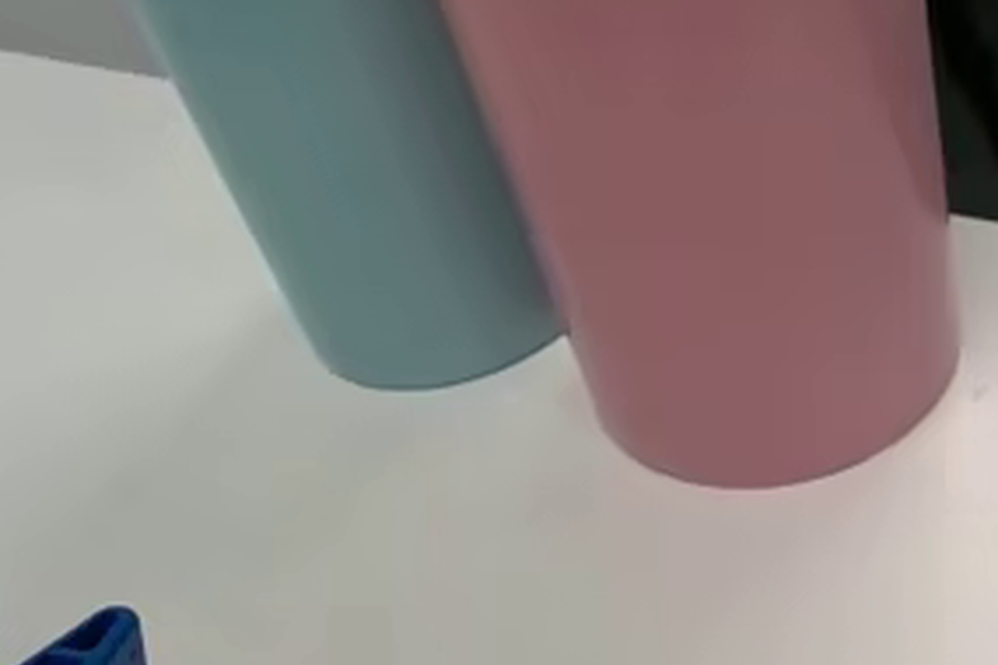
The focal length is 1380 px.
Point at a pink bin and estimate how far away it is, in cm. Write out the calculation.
Position in the image: (733, 176)
Opposite edges: (519, 193), (926, 32)
Size in pixels = √((926 − 519)² + (193 − 32)²) = 438 px
Real size ≈ 14.1 cm
Distance = focal length × real size ÷ size in pixels = 1380 × 14.1 ÷ 438 = 44.4 cm
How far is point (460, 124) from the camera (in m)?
0.523
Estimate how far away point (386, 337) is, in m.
0.571
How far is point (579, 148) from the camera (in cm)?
41.8
